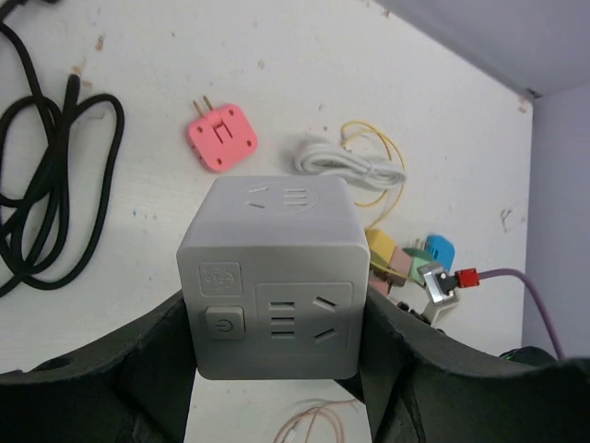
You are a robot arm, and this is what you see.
- Estimate how far from the lens the surface at (477, 93) is. Report lengths in millimetres.
- That's 645 mm.
- camera to the surface at (101, 362) distance pls
Report lengths in millimetres.
- Close to 72 mm.
- Figure out whether the surface at (189, 15) or the surface at (469, 297) is nearer the camera.
- The surface at (189, 15).
